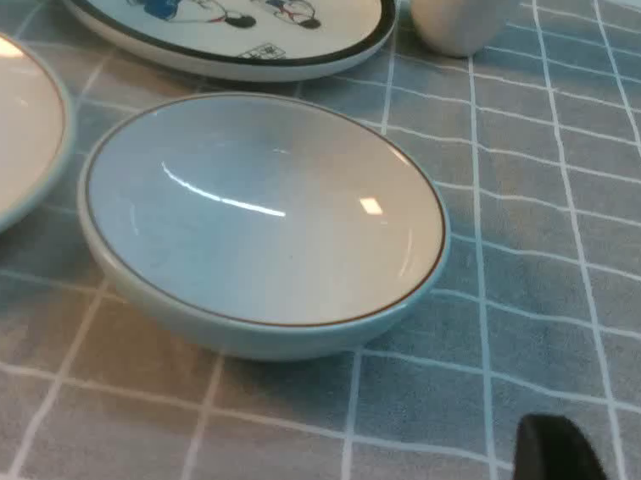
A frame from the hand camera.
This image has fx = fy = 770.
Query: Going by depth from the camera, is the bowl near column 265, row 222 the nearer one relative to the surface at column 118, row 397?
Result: no
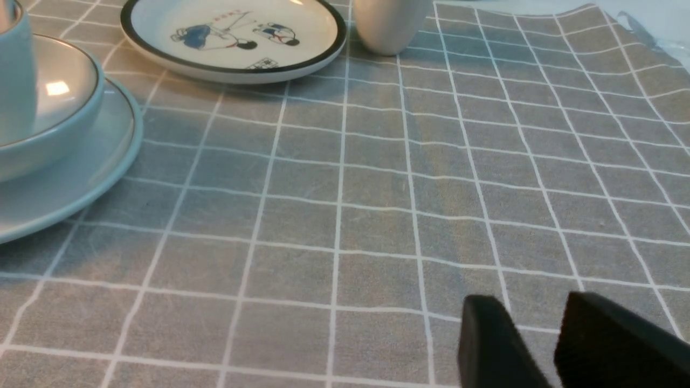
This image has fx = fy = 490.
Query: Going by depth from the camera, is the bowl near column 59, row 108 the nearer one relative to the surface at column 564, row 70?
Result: yes
